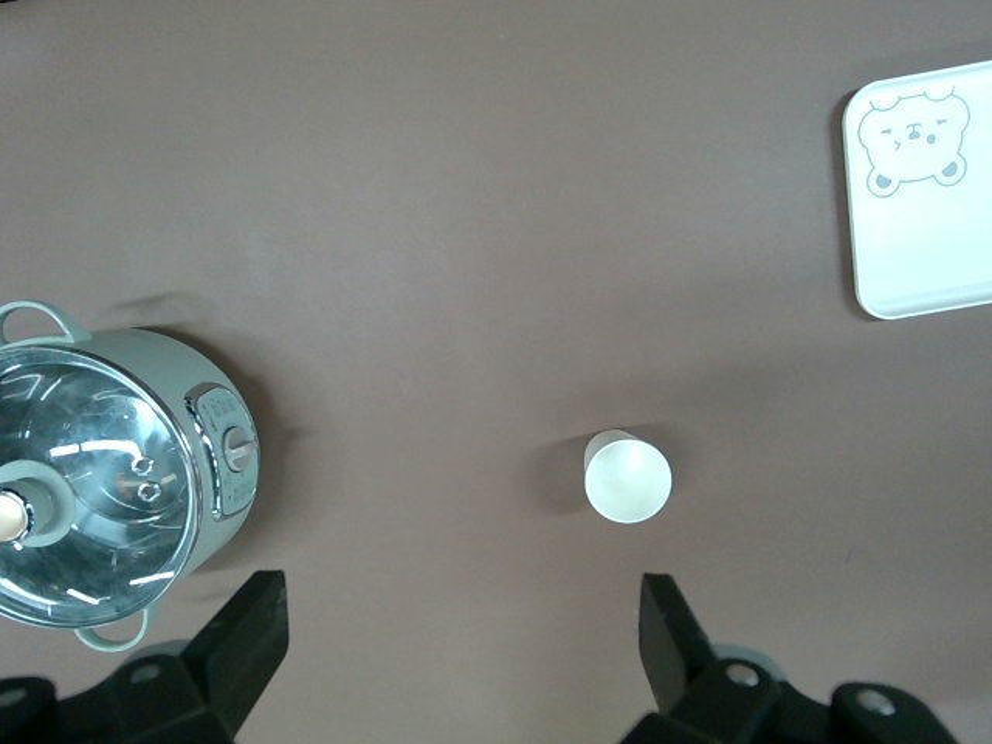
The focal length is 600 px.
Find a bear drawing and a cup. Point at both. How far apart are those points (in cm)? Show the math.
Bear drawing: pixel (910, 135), depth: about 56.1 cm
Cup: pixel (628, 476), depth: about 52.5 cm
Gap in the image plane: about 41.8 cm
Depth gap = 56.1 - 52.5 = 3.6 cm
Straight-line distance = sqrt(gap in the image plane^2 + depth gap^2) = sqrt(41.8^2 + 3.6^2) = 42.0 cm
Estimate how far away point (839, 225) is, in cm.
57.7
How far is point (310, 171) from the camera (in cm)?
57.7
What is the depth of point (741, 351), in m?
0.597
